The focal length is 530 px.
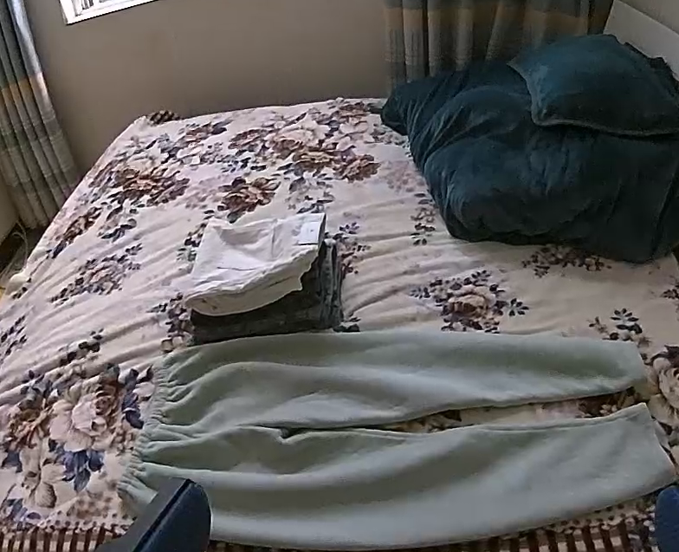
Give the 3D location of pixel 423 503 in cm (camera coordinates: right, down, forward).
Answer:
(12.5, 35.6, 77.4)

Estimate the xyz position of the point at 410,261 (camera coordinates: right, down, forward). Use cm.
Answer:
(16.4, -3.5, 124.3)

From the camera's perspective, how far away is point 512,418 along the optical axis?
0.882 meters

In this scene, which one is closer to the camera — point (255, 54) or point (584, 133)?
point (584, 133)

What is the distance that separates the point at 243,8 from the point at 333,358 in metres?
1.598

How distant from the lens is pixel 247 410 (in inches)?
37.54

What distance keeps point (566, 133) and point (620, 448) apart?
0.756 meters

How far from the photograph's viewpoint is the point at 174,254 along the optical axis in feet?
4.444

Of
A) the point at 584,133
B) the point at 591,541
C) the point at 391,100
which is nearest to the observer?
the point at 591,541

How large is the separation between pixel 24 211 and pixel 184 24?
128.8cm

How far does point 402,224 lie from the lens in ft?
4.432

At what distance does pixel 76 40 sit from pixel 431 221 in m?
1.858

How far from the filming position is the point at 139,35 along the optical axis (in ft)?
6.677

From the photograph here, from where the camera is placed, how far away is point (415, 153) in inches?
61.03

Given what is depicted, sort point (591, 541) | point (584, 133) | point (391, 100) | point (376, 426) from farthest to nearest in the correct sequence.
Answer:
point (391, 100) > point (584, 133) > point (376, 426) > point (591, 541)

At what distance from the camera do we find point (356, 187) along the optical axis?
150.3 cm

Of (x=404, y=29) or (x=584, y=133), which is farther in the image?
(x=404, y=29)

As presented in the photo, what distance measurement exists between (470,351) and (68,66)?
220.4 cm

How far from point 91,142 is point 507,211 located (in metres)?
2.059

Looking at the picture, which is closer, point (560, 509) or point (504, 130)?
point (560, 509)

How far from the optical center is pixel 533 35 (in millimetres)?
1868

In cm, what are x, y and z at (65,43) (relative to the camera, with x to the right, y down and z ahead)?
(-128.9, -106.4, 204.5)

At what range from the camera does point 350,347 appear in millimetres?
1051
